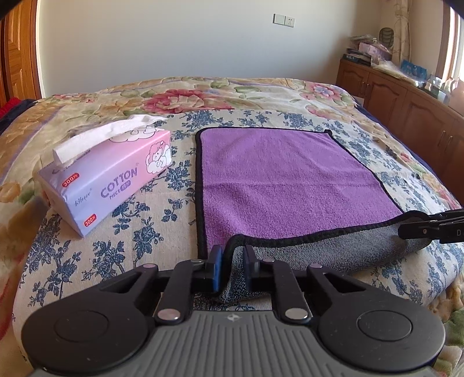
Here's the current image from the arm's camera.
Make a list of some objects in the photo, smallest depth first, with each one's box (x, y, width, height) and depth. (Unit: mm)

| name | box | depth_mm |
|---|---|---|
| pink cotton tissue box | [37, 126, 134, 111] | 163 |
| wooden door | [364, 73, 43, 62] | 1102 |
| white wall socket | [284, 16, 11, 11] | 1182 |
| wooden door | [336, 60, 33, 37] | 1356 |

